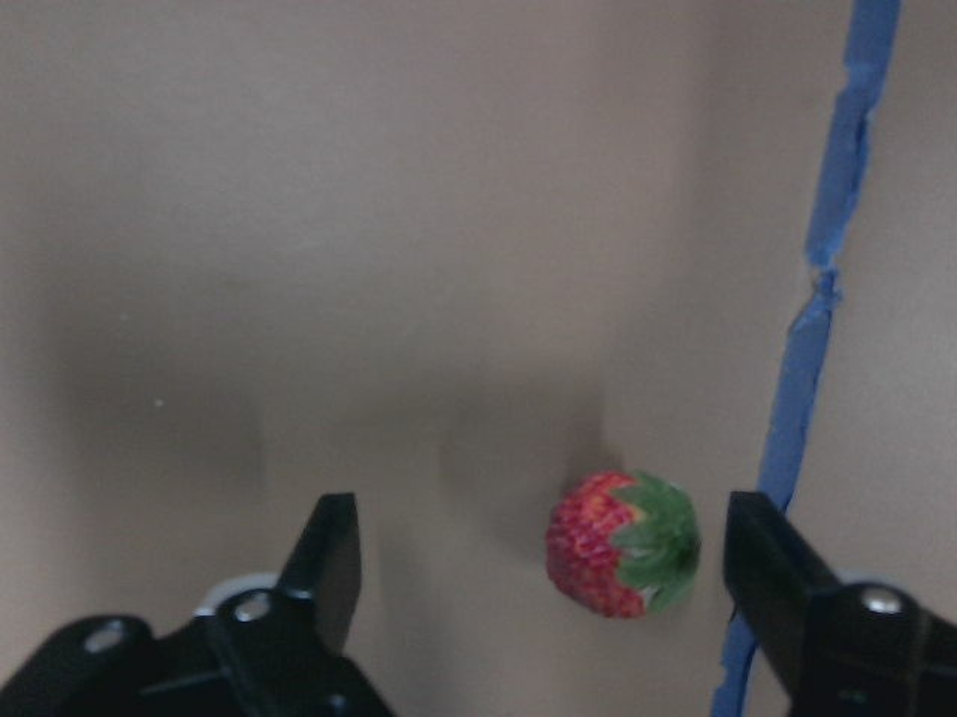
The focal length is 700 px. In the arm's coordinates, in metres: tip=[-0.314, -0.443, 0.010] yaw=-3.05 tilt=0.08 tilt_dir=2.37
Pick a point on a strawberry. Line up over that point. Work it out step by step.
Strawberry: pixel (622, 541)
Where the gripper would land: (540, 525)
Offset right in the picture ≈ 0.014 m
Offset up in the picture ≈ 0.005 m, after correcting for the viewing angle (in raw pixels, the point is below the landing spot)
Picture right, in the arm's axes = (cos(yaw), sin(yaw)) = (cos(-3.05), sin(-3.05)) = (-0.996, -0.091)
Picture up, in the arm's axes = (-sin(yaw), cos(yaw)) = (0.091, -0.996)
Move = offset right · picture right + offset up · picture up = 0.014 · (-0.996, -0.091) + 0.005 · (0.091, -0.996) = (-0.013, -0.006) m
Goal = tip + move = (-0.314, -0.443) + (-0.013, -0.006) = (-0.327, -0.449) m
Length of the move = √((-0.013)² + (-0.006)²) = 0.014 m
Already lined up (within 0.02 m)? 0.014 < 0.02, so yes
